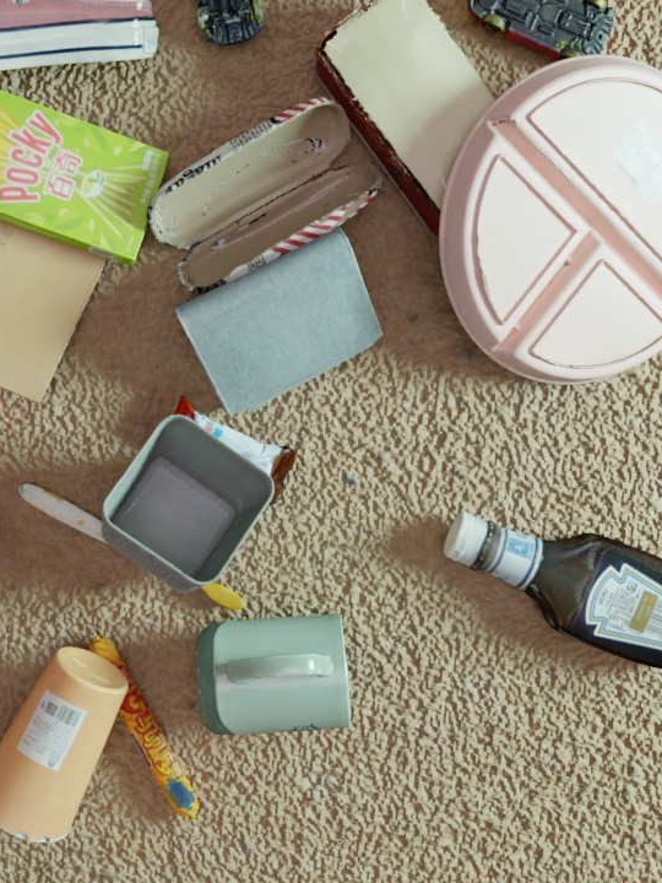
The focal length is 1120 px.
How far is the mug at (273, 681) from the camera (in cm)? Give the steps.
Endpoints: (195, 674), (348, 674)
Actual size ≈ 10.9 cm
Size in pixels = 348 − 195 = 153 px
Distance = focal length × actual size ÷ size in pixels = 1120 × 10.9 ÷ 153 = 79.8 cm
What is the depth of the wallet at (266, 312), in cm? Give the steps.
Endpoints: (201, 365), (365, 283)
Actual size ≈ 13.2 cm
Size in pixels = √((365 − 201)² + (365 − 283)²) = 183 px
Distance = focal length × actual size ÷ size in pixels = 1120 × 13.2 ÷ 183 = 80.8 cm
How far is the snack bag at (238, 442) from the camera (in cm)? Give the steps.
Endpoints: (179, 398), (284, 486)
Actual size ≈ 10.1 cm
Size in pixels = √((284 − 179)² + (486 − 398)²) = 137 px
Distance = focal length × actual size ÷ size in pixels = 1120 × 10.1 ÷ 137 = 82.6 cm
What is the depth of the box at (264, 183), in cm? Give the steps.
Endpoints: (153, 235), (351, 126)
Actual size ≈ 16.1 cm
Size in pixels = √((351 − 153)² + (235 − 126)²) = 226 px
Distance = focal length × actual size ÷ size in pixels = 1120 × 16.1 ÷ 226 = 79.8 cm
